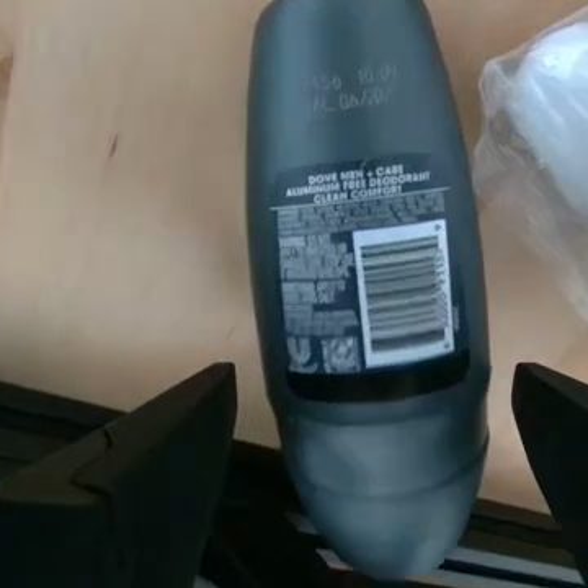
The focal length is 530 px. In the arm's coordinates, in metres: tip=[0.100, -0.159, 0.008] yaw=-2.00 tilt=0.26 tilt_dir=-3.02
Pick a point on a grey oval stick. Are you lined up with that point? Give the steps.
Grey oval stick: pixel (368, 245)
Where the gripper would land: (379, 391)
Gap right in the picture ~ -0.005 m
Gap up in the picture ~ 0.037 m
Picture right, in the arm's axes = (cos(yaw), sin(yaw)) = (cos(-2.00), sin(-2.00)) = (-0.416, -0.909)
Picture up, in the arm's axes = (-sin(yaw), cos(yaw)) = (0.909, -0.416)
Move = gap right * picture right + gap up * picture up = -0.005 * (-0.416, -0.909) + 0.037 * (0.909, -0.416) = (0.036, -0.011) m
Target = tip + move = (0.100, -0.159) + (0.036, -0.011) = (0.136, -0.170) m
Distance to move = sqrt(0.036**2 + (-0.011)**2) = 0.038 m
Lined up (within 0.02 m)? 0.038 >= 0.02, so no
